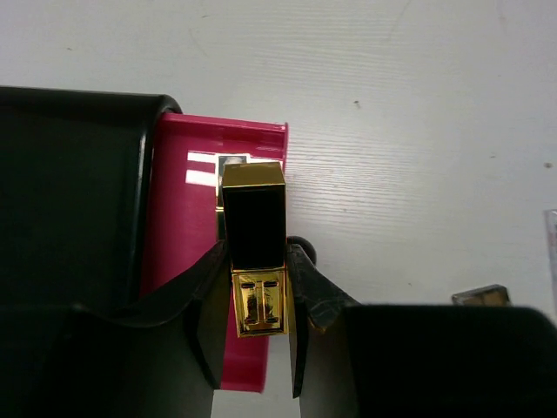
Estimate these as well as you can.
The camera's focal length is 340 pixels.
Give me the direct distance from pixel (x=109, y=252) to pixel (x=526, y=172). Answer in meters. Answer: Looks like 0.396 m.
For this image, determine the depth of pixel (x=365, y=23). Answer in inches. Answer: It's about 14.5 in away.
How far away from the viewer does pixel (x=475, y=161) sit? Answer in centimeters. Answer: Around 35.6 cm.
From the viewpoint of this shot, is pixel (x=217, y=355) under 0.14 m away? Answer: yes
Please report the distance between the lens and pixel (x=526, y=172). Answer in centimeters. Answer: Looks like 35.1 cm.
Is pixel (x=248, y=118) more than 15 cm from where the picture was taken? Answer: yes
